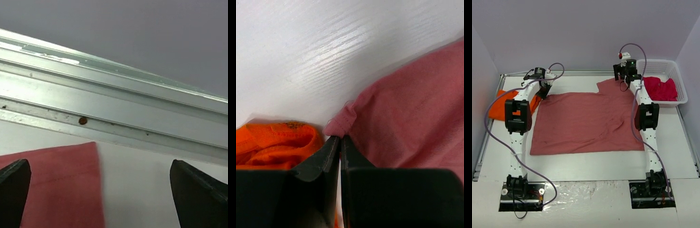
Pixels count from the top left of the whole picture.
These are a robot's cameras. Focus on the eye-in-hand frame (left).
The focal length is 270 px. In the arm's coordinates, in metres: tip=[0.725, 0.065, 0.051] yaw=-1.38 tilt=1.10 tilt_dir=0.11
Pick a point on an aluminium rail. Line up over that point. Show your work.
Aluminium rail: pixel (88, 94)
Going straight down, the gripper lands at: (90, 171)
Offset right in the picture ≈ 0.000 m
Offset up in the picture ≈ 0.063 m
Picture right, in the arm's axes = (cos(yaw), sin(yaw)) = (cos(-1.38), sin(-1.38)) = (0.190, -0.982)
Picture up, in the arm's axes = (-sin(yaw), cos(yaw)) = (0.982, 0.190)
Move = offset right * picture right + offset up * picture up = 0.000 * (0.190, -0.982) + 0.063 * (0.982, 0.190) = (0.062, 0.012) m
New position = tip + move = (0.725, 0.065) + (0.062, 0.012) = (0.787, 0.077) m
Length of the move = sqrt(0.062^2 + 0.012^2) = 0.063 m
Lined up already (within 0.02 m)? 0.063 >= 0.02, so no
